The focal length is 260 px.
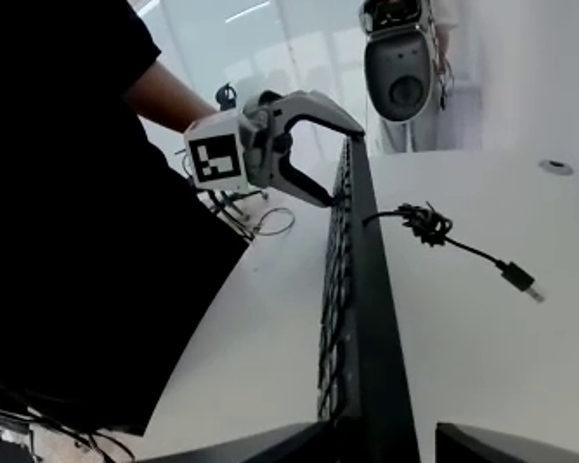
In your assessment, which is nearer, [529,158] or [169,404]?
[169,404]

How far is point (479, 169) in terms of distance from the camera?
1.292ft

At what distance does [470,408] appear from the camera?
119mm

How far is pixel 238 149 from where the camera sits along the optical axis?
0.318 metres

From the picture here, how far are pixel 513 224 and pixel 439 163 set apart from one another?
23.8cm

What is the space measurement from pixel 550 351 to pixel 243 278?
1.161ft

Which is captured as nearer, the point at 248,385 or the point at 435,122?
the point at 248,385

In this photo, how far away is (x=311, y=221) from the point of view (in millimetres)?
422

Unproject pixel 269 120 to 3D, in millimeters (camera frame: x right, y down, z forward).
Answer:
(-27, -130, 322)

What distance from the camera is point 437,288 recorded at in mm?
218

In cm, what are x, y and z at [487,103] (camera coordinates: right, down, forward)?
(97.9, -76.8, 113.0)

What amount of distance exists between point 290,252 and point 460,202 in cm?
25.3

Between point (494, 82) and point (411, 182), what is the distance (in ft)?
3.627

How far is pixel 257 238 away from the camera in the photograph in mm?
438

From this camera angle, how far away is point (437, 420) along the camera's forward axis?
12.4 centimetres

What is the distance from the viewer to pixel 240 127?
308 millimetres

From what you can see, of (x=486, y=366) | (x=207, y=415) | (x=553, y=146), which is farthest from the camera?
(x=553, y=146)
